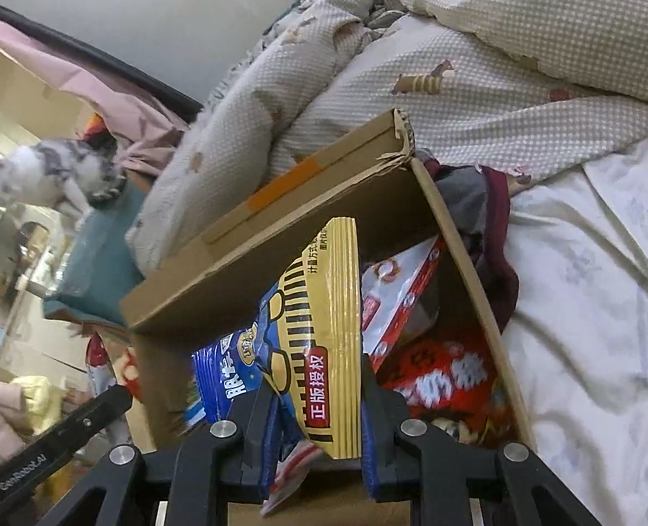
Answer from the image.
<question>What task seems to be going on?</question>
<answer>Moving packaged snacks into or out of a box</answer>
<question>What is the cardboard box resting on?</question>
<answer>The cardboard box is resting on a bed.</answer>
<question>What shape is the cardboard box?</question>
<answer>Rectangular, with an open top</answer>
<question>distance camera the red wrapper at (x=442, y=374)
No need to be exact. Write numbers in words.</question>
<answer>eighteen centimetres</answer>
